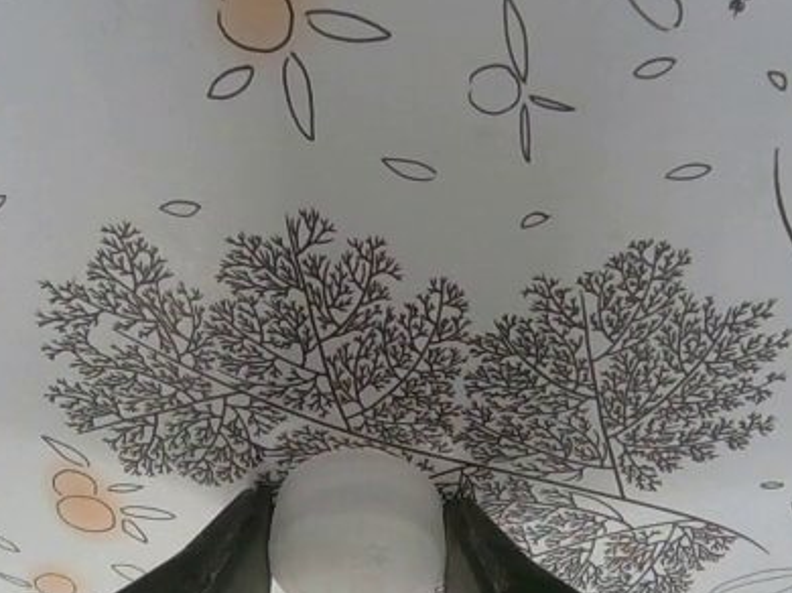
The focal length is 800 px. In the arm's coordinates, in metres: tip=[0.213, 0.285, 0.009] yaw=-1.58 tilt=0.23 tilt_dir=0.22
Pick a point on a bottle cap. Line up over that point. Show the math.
Bottle cap: at (358, 539)
Going straight down, the gripper lands at: (358, 509)
Offset right in the picture ≈ 0.001 m
Offset up in the picture ≈ 0.007 m (measured parallel to the ground, though from here the point appears below the landing spot)
Picture right, in the arm's axes = (cos(yaw), sin(yaw)) = (cos(-1.58), sin(-1.58)) = (-0.009, -1.000)
Picture up, in the arm's axes = (-sin(yaw), cos(yaw)) = (1.000, -0.009)
Move = offset right × picture right + offset up × picture up = 0.001 × (-0.009, -1.000) + 0.007 × (1.000, -0.009) = (0.007, -0.001) m
New position = tip + move = (0.213, 0.285) + (0.007, -0.001) = (0.220, 0.284) m
Length of the move = √(0.007² + (-0.001)²) = 0.007 m
Lined up to begin with (within 0.02 m)? 0.007 < 0.02, so yes
